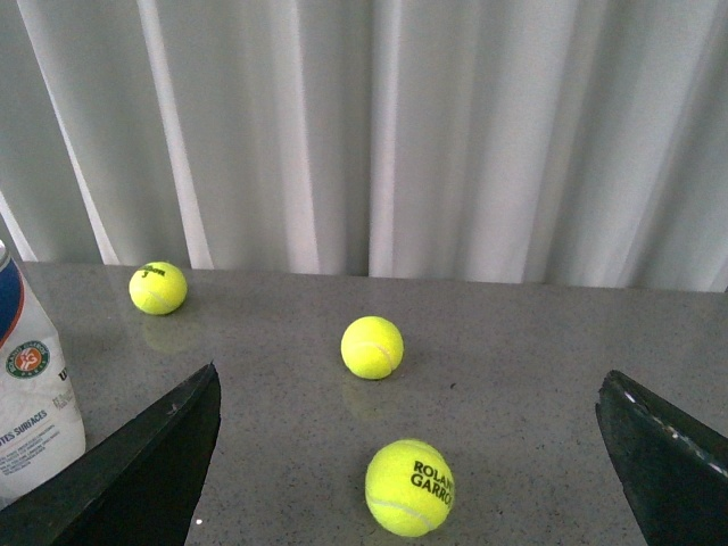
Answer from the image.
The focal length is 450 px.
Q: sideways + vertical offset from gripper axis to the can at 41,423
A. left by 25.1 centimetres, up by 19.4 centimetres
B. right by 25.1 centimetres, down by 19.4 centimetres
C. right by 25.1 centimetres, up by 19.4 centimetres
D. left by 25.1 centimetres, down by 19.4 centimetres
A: D
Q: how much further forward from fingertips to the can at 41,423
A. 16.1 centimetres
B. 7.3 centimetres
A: A
